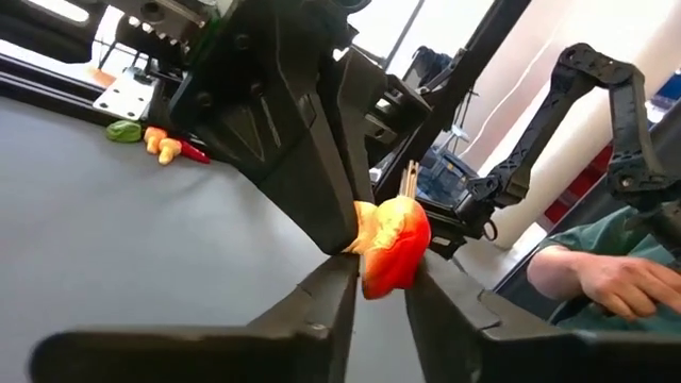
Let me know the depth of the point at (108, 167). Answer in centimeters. 37.2cm
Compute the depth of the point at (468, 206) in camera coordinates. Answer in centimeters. 73.2cm
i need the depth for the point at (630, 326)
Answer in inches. 16.8in
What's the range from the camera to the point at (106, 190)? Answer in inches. 13.6in
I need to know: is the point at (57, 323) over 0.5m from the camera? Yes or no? no
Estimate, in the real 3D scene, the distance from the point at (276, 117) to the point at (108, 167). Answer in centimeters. 34.9cm
